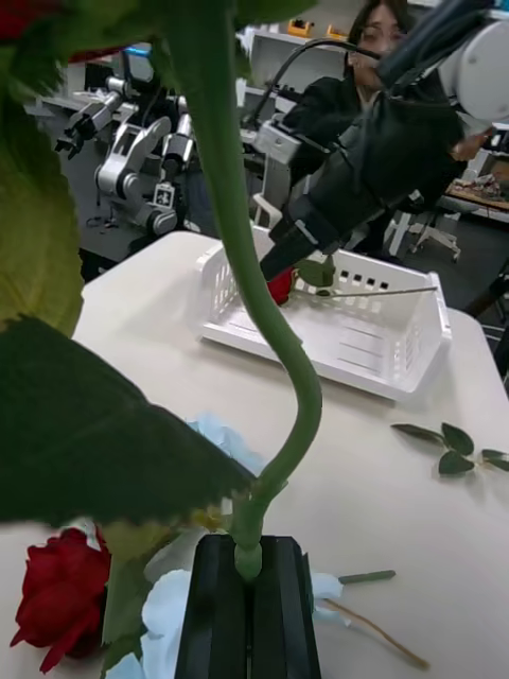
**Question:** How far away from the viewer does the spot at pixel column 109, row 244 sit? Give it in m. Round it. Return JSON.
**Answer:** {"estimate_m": 2.24}

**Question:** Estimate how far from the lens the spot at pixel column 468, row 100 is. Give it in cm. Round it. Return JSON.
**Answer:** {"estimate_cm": 31}

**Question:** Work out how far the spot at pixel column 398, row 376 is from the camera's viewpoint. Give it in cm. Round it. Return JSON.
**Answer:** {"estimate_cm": 64}

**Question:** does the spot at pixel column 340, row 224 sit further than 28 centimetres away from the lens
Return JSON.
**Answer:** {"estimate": true}

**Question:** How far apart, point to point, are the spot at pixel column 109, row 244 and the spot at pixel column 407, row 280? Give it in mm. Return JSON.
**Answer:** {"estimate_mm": 1877}

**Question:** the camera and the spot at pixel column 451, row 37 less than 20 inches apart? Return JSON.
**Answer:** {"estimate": true}

